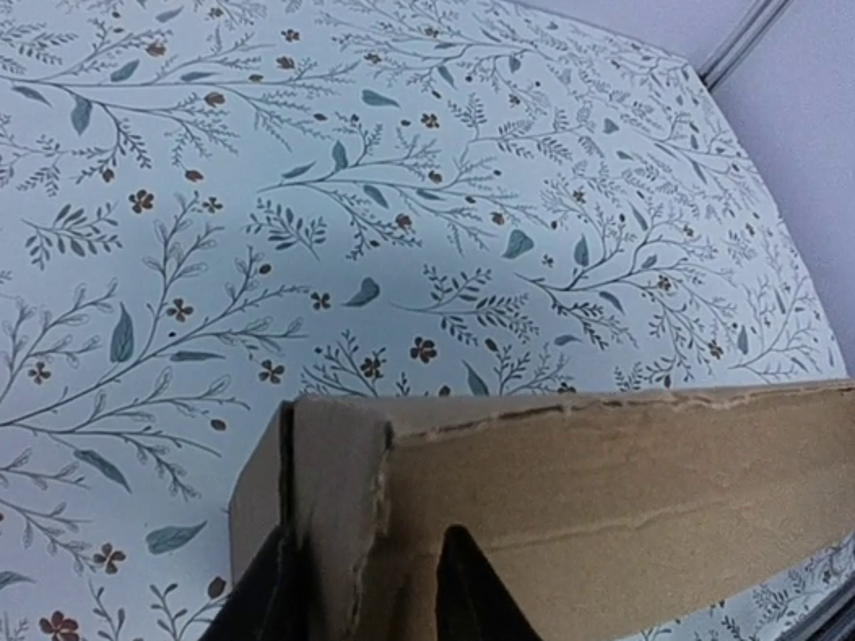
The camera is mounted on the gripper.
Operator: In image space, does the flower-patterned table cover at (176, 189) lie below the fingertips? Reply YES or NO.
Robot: NO
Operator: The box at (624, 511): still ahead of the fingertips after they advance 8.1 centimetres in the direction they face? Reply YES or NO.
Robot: NO
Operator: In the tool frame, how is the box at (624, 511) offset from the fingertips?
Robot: 0.074 metres right, 0.036 metres down, 0.034 metres forward
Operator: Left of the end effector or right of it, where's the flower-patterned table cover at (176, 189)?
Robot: Left
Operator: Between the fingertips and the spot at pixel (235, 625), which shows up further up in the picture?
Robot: The fingertips
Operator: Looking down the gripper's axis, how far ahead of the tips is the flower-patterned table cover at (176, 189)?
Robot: 0.266 metres
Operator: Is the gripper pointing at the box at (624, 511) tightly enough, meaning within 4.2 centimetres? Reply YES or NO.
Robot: NO
